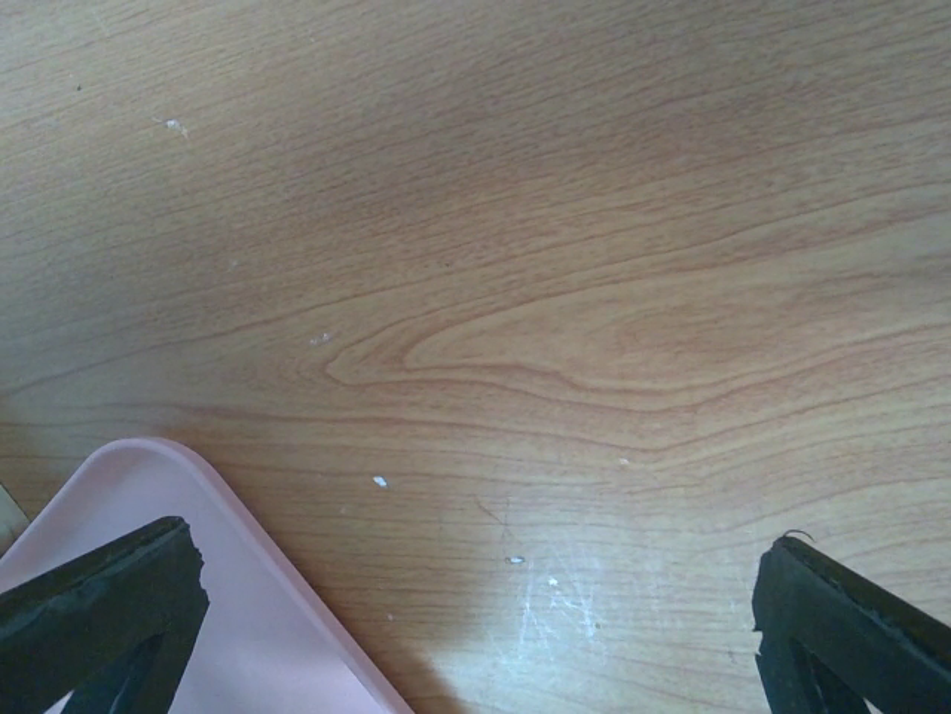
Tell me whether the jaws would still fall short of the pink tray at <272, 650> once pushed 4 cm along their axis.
Yes.
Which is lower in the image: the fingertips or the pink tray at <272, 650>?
The pink tray at <272, 650>.
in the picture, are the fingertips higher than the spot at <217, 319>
No.
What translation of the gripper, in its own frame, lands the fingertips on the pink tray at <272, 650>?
73 mm left, then 108 mm down, then 64 mm forward.
